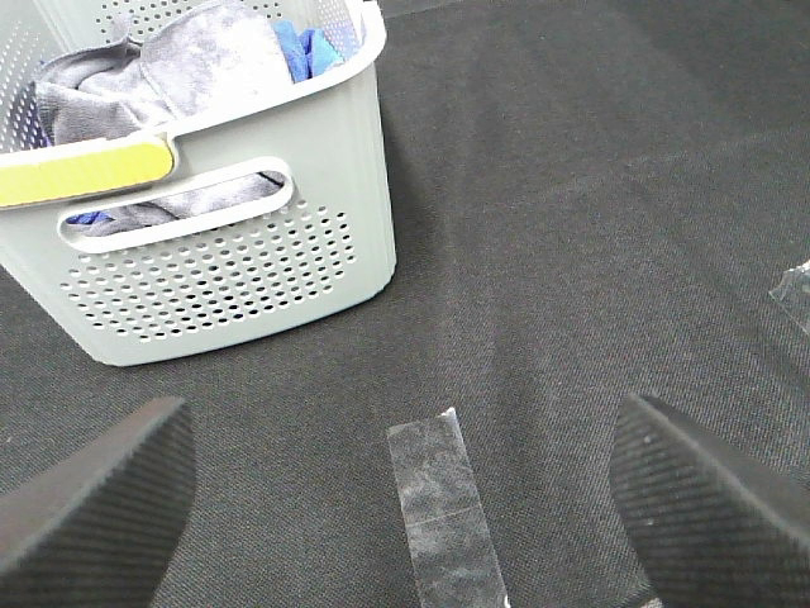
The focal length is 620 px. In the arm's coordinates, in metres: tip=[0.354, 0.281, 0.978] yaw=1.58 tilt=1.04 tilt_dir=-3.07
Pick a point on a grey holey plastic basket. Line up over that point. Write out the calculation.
Grey holey plastic basket: at (255, 291)
Going straight down, the gripper lands: below the picture
Offset right in the picture ≈ -0.112 m
Offset up in the picture ≈ 0.192 m
Picture right, in the arm's axes = (cos(yaw), sin(yaw)) = (cos(1.58), sin(1.58)) = (-0.009, 1.000)
Picture up, in the arm's axes = (-sin(yaw), cos(yaw)) = (-1.000, -0.009)
Move = offset right × picture right + offset up × picture up = -0.112 × (-0.009, 1.000) + 0.192 × (-1.000, -0.009) = (-0.191, -0.114) m
Goal = tip + move = (0.354, 0.281) + (-0.191, -0.114) = (0.163, 0.167) m
Distance to move = √((-0.191)² + (-0.114)²) = 0.222 m
Lined up before moving (within 0.02 m)? 0.222 ≥ 0.02, so no
